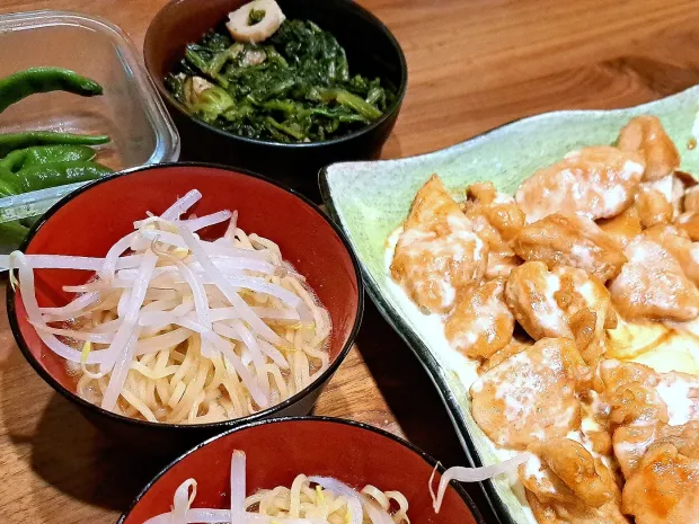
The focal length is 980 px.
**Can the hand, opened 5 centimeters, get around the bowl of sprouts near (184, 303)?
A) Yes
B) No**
B

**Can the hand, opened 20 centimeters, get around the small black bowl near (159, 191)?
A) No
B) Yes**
B

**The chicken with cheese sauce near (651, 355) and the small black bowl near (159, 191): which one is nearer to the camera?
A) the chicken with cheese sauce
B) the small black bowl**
B

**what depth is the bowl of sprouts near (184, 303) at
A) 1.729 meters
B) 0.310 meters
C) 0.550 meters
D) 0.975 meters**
B

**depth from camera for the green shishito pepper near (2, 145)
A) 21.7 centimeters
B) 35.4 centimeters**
B

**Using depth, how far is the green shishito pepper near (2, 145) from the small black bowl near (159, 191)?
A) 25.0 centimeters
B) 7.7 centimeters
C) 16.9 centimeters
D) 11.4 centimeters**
B

